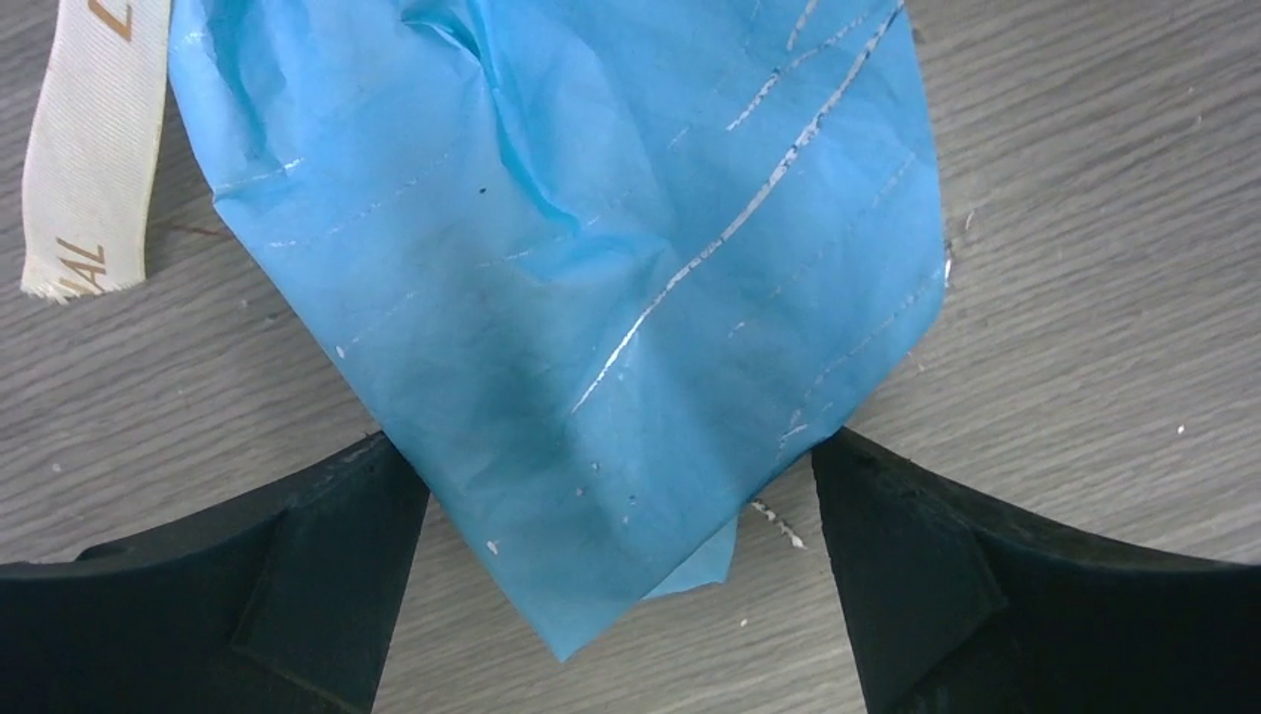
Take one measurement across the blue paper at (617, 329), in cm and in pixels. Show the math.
True size ≈ 10.4 cm
Opposite edges: (310, 329), (925, 329)
Size in pixels = 925 - 310 = 615 px
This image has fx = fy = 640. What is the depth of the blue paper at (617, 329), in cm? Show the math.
Depth = focal length · true size / size in pixels = 640 · 10.4 / 615 = 10.8 cm
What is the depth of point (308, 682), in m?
0.093
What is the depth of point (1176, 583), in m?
0.050
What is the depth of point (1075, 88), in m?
0.133
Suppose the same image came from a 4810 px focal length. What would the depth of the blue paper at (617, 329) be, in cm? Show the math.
Depth = focal length · true size / size in pixels = 4810 · 10.4 / 615 = 81.3 cm
